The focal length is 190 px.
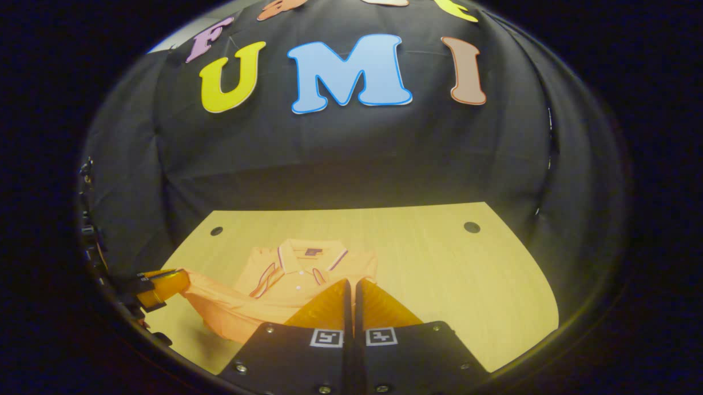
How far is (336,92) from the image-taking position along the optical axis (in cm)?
44.0

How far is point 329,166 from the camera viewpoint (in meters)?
0.541

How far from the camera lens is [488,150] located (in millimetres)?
486

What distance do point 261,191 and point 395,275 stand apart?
523mm

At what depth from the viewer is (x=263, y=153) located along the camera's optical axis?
53.0cm

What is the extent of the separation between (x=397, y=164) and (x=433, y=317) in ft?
1.522

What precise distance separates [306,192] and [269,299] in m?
0.391

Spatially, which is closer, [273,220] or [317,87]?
[317,87]

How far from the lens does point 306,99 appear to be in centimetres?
45.2

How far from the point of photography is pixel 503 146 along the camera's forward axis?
457 millimetres

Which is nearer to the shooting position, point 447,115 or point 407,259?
point 407,259

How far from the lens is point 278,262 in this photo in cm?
37.2

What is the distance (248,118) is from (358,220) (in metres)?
0.519

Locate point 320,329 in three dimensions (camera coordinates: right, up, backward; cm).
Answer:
(-1.5, -7.1, -6.4)

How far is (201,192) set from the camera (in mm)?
600

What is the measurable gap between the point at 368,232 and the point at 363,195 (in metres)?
0.158

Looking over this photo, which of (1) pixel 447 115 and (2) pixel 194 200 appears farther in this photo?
(2) pixel 194 200

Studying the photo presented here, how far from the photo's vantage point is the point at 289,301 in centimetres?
28.2

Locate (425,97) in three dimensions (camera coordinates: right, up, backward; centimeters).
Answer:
(21.4, 33.2, -42.7)

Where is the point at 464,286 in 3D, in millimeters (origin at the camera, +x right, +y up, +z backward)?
(234, -206, -281)

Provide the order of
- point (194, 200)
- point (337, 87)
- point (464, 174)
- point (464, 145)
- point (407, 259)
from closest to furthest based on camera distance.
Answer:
1. point (407, 259)
2. point (337, 87)
3. point (464, 145)
4. point (464, 174)
5. point (194, 200)

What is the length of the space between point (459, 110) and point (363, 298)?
0.603 metres

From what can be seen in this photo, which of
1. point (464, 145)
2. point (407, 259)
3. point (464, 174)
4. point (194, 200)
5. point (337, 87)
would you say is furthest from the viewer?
point (194, 200)
